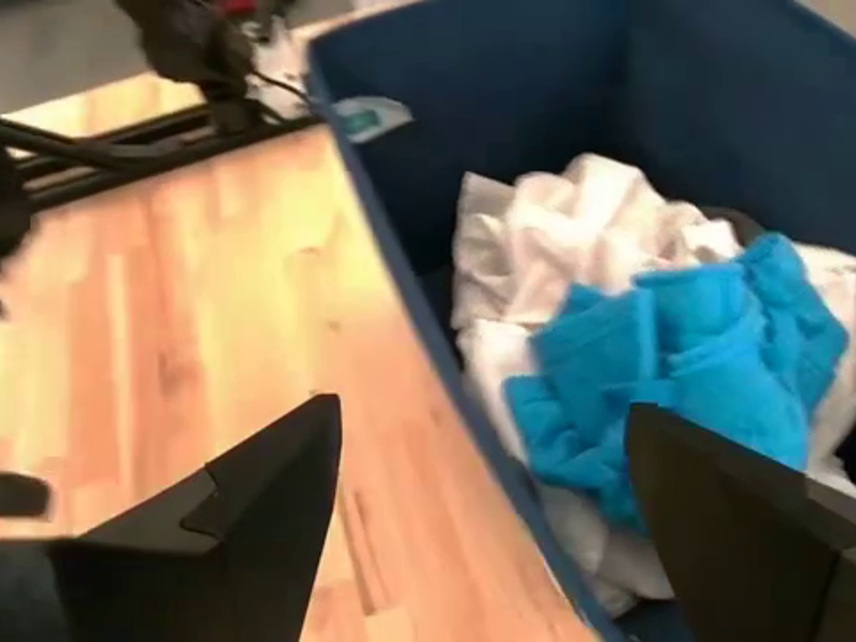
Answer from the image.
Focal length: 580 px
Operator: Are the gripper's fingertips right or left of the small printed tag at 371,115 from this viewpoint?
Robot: Right.
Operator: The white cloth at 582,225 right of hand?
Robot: Yes.
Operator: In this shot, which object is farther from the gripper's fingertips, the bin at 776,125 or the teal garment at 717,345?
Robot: The bin.
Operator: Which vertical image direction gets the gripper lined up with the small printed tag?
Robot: Up.
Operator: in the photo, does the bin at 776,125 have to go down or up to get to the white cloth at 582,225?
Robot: Down.
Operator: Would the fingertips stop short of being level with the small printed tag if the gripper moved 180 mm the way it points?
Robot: Yes.
